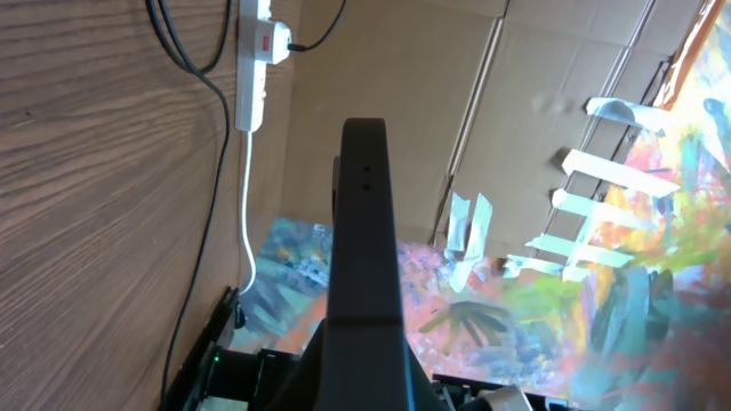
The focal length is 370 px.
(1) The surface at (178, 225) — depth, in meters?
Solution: 0.402 meters
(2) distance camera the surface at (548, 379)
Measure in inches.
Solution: 52.5 inches
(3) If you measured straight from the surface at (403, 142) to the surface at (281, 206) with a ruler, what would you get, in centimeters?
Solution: 38.0 centimeters
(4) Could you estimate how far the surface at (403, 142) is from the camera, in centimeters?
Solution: 95.1 centimeters
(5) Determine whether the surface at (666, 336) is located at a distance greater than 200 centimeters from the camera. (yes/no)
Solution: No
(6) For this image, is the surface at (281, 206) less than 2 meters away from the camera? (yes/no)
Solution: Yes
